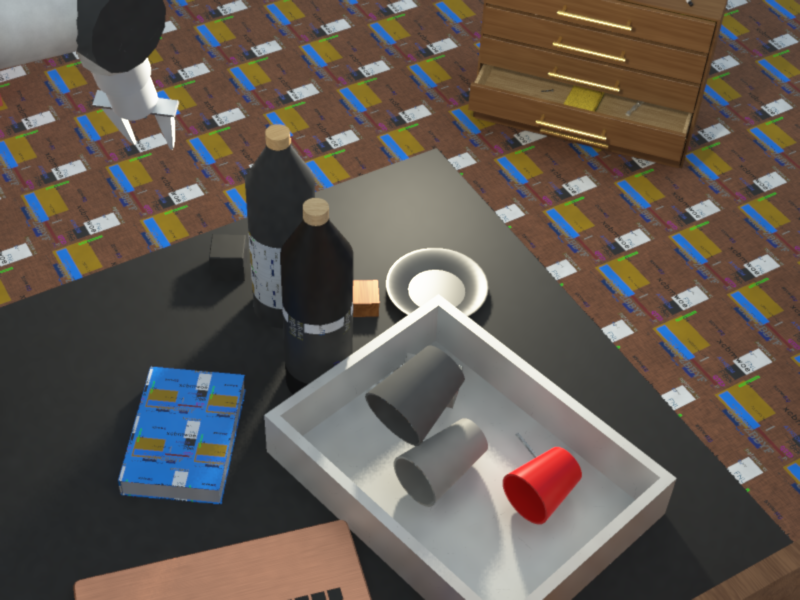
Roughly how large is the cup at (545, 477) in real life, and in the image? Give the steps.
Real size ≈ 9.6 cm
Opposite edges: (515, 509), (569, 454)
Apparent size = √((569 - 515)² + (509 - 454)²) = 77 px
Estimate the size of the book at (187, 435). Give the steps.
Real size ≈ 12.9 cm
Opposite edges: (134, 424), (233, 445)
Apparent size = √((233 - 134)² + (445 - 424)²) = 101 px
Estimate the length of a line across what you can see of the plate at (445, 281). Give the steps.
Real size ≈ 14.1 cm
Opposite edges: (387, 280), (487, 282)
Apparent size = √((487 - 387)² + (282 - 280)²) = 100 px
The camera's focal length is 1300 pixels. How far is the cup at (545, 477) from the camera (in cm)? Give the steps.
Depth = focal length · real size / apparent size = 1300 · 9.6 / 77 = 162.1 cm
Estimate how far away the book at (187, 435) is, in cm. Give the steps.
Depth = focal length · real size / apparent size = 1300 · 12.9 / 101 = 166.0 cm
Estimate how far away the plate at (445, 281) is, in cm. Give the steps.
Depth = focal length · real size / apparent size = 1300 · 14.1 / 100 = 183.3 cm
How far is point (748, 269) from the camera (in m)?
2.961
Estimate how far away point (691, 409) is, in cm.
268.0
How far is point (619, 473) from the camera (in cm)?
160.3
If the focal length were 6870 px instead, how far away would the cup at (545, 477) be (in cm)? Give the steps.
Depth = focal length · real size / apparent size = 6870 · 9.6 / 77 = 856.5 cm
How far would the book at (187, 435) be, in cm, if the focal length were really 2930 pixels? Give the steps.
Depth = focal length · real size / apparent size = 2930 · 12.9 / 101 = 374.2 cm
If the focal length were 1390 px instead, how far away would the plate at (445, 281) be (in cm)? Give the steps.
Depth = focal length · real size / apparent size = 1390 · 14.1 / 100 = 196.0 cm
